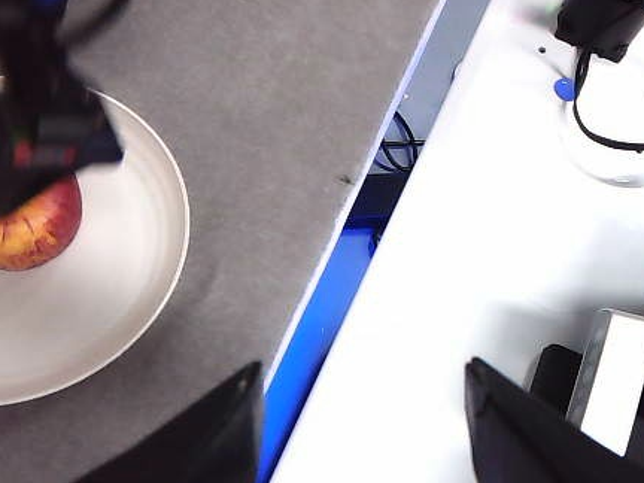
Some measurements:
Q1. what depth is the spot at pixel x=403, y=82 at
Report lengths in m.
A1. 0.492 m

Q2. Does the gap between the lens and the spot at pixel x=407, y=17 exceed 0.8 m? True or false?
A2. false

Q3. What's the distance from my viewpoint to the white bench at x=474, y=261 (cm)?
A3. 44.3 cm

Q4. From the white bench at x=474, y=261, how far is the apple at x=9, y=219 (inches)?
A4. 10.8 in

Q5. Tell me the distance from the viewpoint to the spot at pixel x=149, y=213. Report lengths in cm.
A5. 42.4 cm

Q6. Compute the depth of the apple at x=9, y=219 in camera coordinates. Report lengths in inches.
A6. 14.2 in

